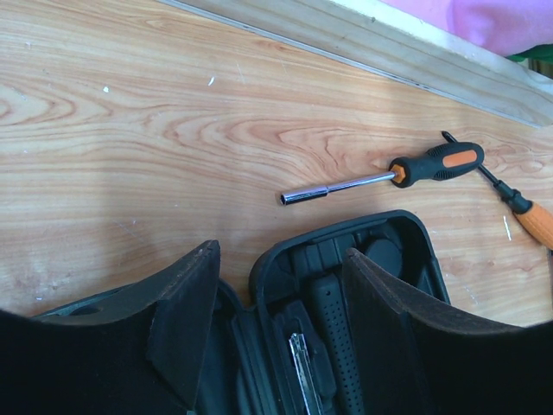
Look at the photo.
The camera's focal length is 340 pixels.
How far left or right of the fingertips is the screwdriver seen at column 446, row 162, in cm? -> 13 right
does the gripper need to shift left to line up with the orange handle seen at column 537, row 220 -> no
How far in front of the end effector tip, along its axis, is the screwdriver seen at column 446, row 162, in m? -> 0.13
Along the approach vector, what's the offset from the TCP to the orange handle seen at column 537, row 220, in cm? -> 13
